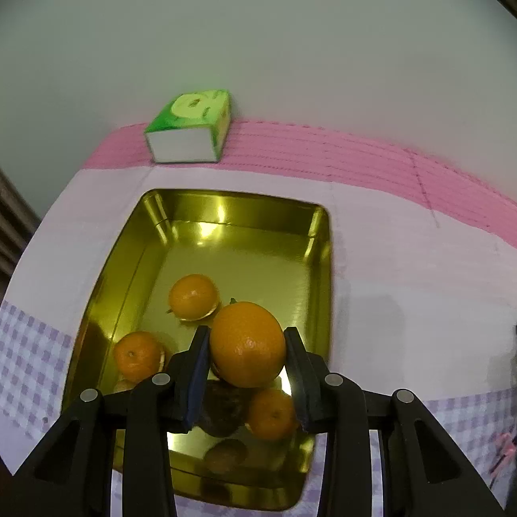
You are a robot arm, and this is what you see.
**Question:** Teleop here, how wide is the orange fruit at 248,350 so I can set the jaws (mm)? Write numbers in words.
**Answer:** thirty-two millimetres

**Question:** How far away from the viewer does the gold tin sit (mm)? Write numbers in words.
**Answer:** two hundred thirty-two millimetres

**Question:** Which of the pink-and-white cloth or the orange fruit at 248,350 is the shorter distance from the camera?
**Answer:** the orange fruit

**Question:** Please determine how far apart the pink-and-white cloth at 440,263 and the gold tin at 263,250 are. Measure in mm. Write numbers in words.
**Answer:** two hundred twelve millimetres

